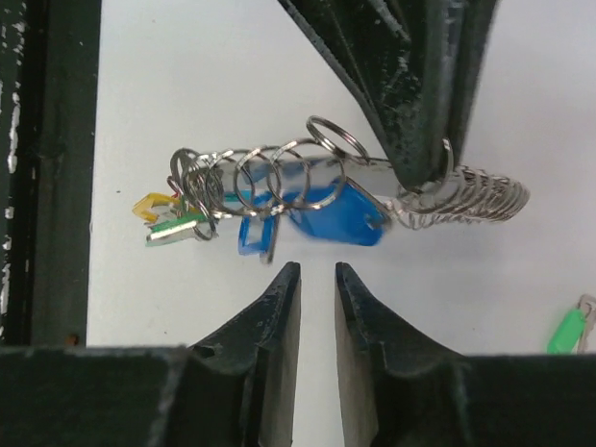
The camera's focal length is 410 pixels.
- camera distance: the dark bar located at (x=7, y=186) less than the green-headed key located at (x=570, y=329)?
- Yes.
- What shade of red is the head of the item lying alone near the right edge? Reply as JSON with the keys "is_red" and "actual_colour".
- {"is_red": false, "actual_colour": "green"}
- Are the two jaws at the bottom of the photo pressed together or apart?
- Slightly apart
- Checking: how far is the surface at (x=77, y=43) from my camera right now? Roughly is fine. Use a full sentence.
- The distance from the camera to the surface at (x=77, y=43) is 11 inches.
- Which sits further from the lens, the surface at (x=44, y=119) or the surface at (x=186, y=424)? Use a full sentence.
- Between the surface at (x=186, y=424) and the surface at (x=44, y=119), the one lying at greater depth is the surface at (x=44, y=119).
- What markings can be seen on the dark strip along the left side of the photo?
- Pale scuffs and specks
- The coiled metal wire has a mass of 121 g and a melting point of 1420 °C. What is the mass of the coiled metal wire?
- 121 g
- camera distance: the surface at (x=419, y=159) less than the surface at (x=17, y=37)?
- Yes.
